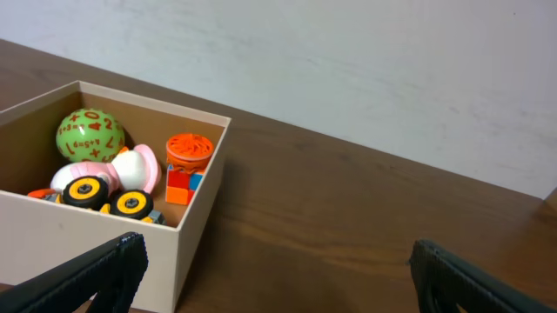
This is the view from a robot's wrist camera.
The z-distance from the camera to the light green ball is 28.9 cm.
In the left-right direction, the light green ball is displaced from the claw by 19.3 cm to the left.
